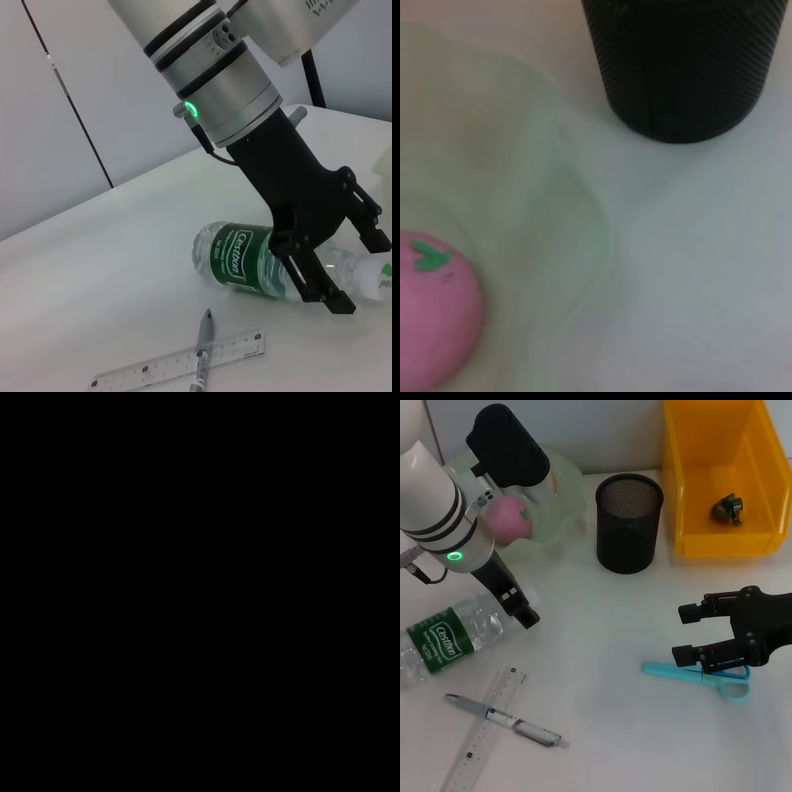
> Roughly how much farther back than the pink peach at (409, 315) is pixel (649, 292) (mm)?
~43 mm
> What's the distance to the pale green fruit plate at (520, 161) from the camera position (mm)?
~219 mm
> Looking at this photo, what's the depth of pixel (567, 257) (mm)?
~198 mm
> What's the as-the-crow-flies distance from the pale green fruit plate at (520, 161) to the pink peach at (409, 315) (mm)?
~73 mm
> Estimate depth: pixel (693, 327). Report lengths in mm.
~219 mm
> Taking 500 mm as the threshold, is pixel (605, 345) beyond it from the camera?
No
